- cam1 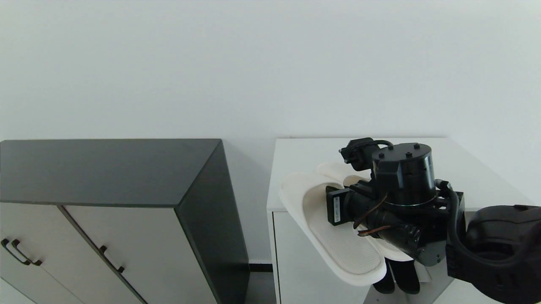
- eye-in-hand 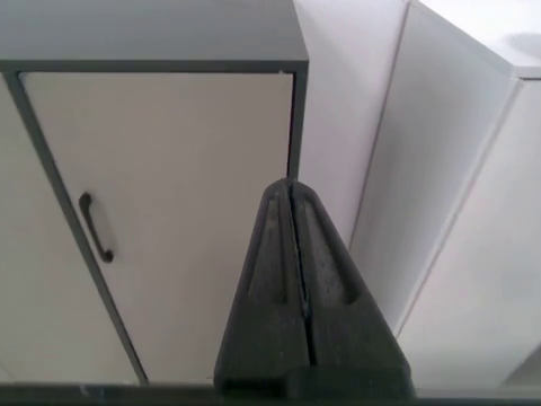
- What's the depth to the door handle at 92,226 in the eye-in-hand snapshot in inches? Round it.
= 13
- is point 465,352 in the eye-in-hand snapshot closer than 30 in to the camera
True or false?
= true
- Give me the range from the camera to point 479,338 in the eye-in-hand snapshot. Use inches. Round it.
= 19
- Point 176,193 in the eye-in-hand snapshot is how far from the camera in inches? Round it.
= 13
